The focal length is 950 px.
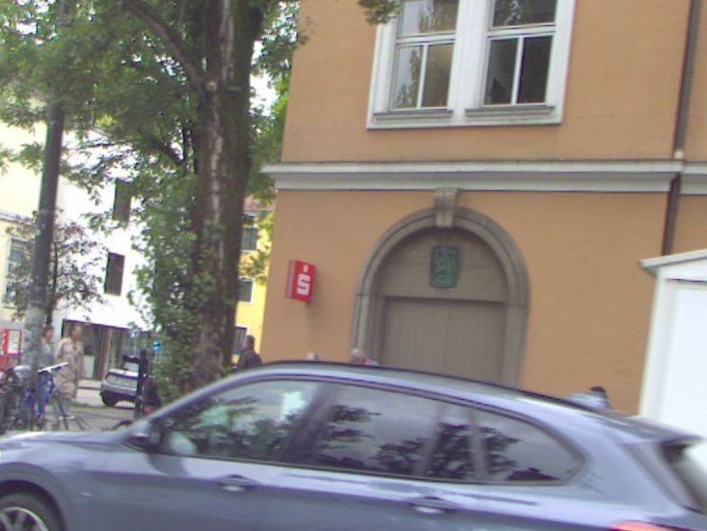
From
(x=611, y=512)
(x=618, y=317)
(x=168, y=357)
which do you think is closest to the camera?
(x=611, y=512)

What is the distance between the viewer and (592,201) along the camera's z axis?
608 inches

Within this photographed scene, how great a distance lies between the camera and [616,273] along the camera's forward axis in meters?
15.1

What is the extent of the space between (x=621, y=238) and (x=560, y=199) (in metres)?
1.14

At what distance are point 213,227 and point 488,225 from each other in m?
6.34

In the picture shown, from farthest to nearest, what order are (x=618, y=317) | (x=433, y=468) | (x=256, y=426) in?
1. (x=618, y=317)
2. (x=256, y=426)
3. (x=433, y=468)

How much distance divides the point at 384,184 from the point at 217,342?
6.84 m

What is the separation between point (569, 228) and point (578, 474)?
11.8 meters

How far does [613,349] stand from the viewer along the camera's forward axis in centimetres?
1498

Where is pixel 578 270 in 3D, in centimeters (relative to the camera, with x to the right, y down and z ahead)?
(345, 11, 1536)

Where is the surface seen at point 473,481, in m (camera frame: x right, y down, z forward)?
(0.52, 0.90, 4.12)

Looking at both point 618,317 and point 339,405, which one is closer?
point 339,405

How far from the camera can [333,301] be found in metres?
17.1

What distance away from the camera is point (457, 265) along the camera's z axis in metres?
16.3

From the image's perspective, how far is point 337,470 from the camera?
4.44m

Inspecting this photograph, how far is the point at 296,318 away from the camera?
17.4m

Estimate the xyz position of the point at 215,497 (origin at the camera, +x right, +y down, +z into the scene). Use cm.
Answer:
(-67, 108, 451)

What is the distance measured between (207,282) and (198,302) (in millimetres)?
246

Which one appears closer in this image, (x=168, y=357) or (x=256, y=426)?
(x=256, y=426)

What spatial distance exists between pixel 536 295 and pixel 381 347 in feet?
9.33

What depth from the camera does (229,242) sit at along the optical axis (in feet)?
35.9

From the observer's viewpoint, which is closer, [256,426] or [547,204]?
[256,426]

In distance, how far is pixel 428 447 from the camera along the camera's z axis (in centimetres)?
426
